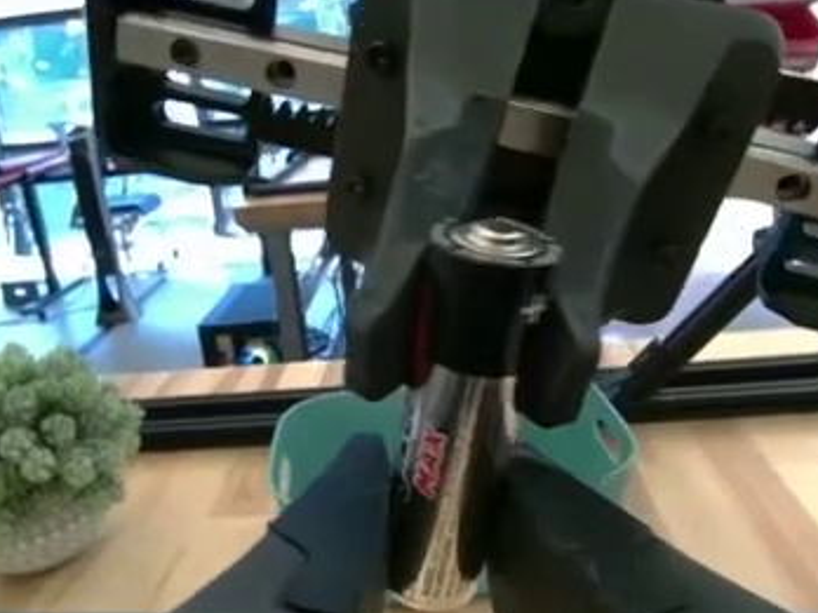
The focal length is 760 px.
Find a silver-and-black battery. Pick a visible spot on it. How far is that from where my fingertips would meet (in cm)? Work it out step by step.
Where the fingertips would meet: pixel (442, 476), depth ≈ 11.0 cm
Silver-and-black battery: pixel (492, 257), depth ≈ 8.2 cm
Forward = object depth - fingertip depth = 8.2 - 11.0 = -2.8 cm
Right of the fingertips ≈ 0.3 cm
Down from the fingertips ≈ -2.8 cm
Distance = sqrt(forward^2 + right^2 + down^2) = sqrt((-2.8)^2 + 0.3^2 + (-2.8)^2) = 4.0 cm
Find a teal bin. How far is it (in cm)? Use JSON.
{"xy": [586, 445], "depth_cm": 49.0}
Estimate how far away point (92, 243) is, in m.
3.805
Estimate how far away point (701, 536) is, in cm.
46.0
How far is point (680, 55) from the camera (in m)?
0.124
